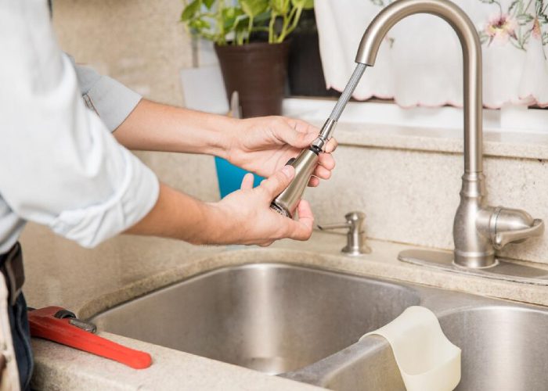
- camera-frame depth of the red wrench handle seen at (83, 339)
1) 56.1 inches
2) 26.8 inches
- 1
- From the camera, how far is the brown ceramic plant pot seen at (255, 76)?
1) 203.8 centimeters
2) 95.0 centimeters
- 1
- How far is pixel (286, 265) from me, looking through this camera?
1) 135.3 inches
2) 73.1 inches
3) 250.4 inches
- 2
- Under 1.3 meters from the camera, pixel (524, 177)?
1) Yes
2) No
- 2
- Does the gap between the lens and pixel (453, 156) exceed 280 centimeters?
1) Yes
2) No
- 2
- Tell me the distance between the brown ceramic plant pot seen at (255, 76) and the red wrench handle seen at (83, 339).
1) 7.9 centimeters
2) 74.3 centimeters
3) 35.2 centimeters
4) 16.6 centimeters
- 2
